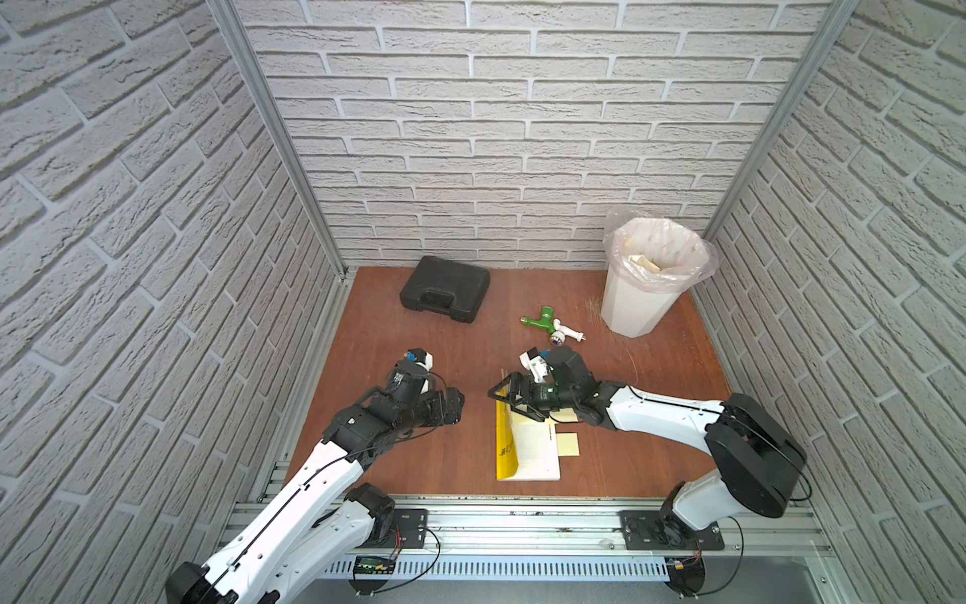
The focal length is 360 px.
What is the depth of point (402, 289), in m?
1.10
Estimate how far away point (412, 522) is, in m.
0.76
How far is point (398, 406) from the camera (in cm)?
56.5
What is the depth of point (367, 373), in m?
0.99
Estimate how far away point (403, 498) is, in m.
0.82
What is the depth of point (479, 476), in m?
0.83
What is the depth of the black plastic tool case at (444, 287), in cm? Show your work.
Edge pixels: (407, 277), (480, 297)
Actual span ≈ 24.3 cm
Span in the image = √((480 − 407)² + (297 − 277)²) = 76 px
Depth = focal length × actual span ÷ span in the image = 360 × 24.3 ÷ 76 = 115.1 cm
